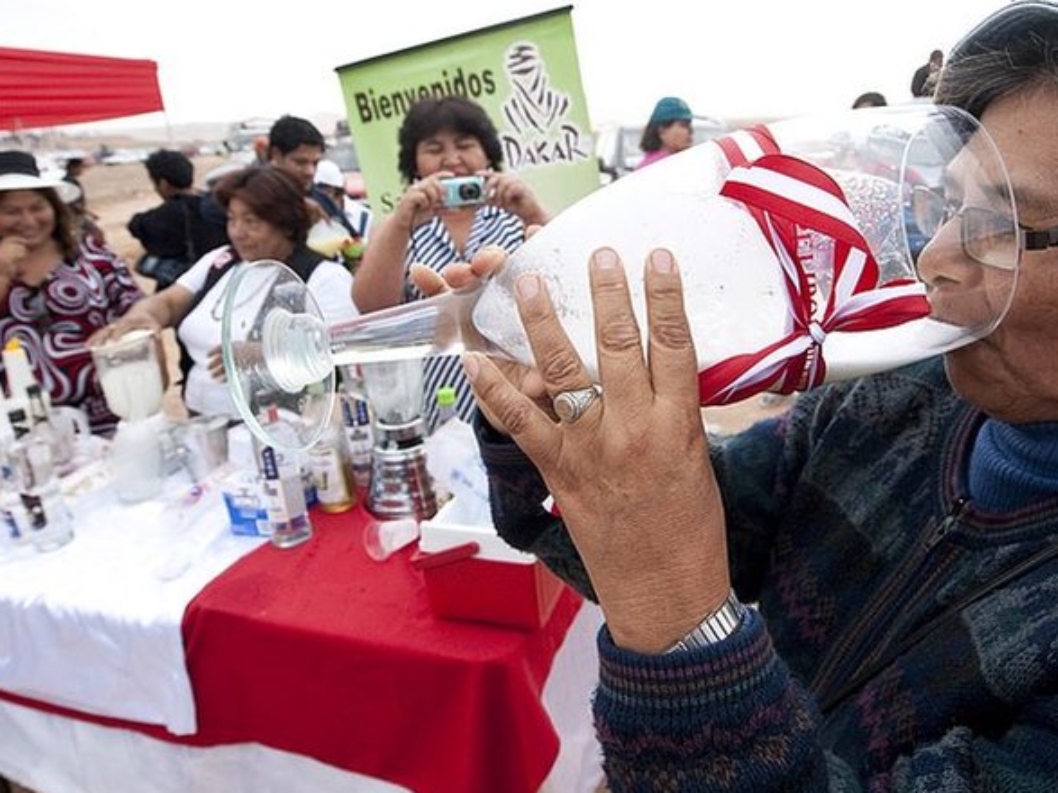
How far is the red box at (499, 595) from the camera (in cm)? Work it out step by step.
Edge pixels: (417, 567), (564, 590)
Real size ≈ 31.9 cm
Size in pixels = sqrt((564 - 417)^2 + (590 - 567)^2) = 149 px
Focal length ≈ 710 px
Distance = focal length * real size / size in pixels = 710 * 31.9 / 149 = 152.0 cm
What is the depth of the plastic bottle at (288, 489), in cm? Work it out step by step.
Edge pixels: (274, 447), (289, 548)
Real size ≈ 27.0 cm
Size in pixels = sqrt((289 - 274)^2 + (548 - 447)^2) = 102 px
Distance = focal length * real size / size in pixels = 710 * 27.0 / 102 = 187.9 cm
